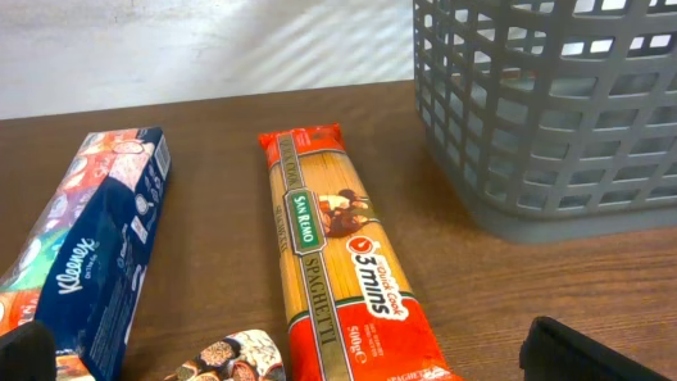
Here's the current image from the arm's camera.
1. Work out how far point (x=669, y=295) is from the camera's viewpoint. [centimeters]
Point (x=669, y=295) sits about 30.8 centimeters away.
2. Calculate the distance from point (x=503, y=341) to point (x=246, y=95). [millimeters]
About 462 millimeters.
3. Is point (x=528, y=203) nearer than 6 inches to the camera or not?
no
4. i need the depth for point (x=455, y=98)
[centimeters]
35.0 centimeters or so.
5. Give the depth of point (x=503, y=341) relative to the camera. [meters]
0.277 meters or so.
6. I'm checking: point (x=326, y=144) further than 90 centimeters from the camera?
no
